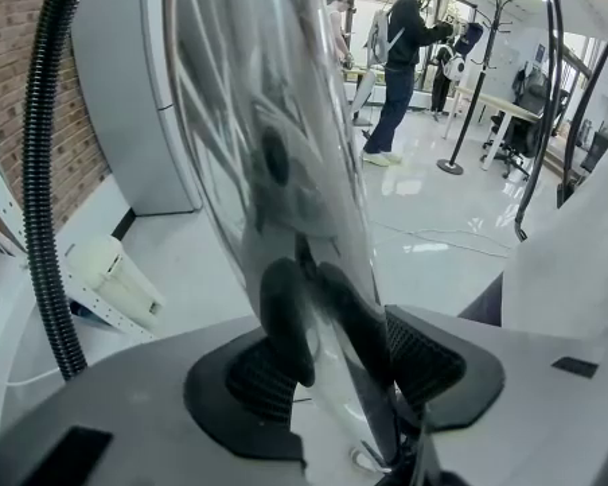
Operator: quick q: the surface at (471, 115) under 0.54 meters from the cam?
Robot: Nope.
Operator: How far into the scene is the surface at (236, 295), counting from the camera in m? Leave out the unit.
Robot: 0.93
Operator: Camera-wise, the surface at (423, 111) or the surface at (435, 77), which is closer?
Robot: surface at (435, 77)
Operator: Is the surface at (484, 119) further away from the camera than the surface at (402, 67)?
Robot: Yep.
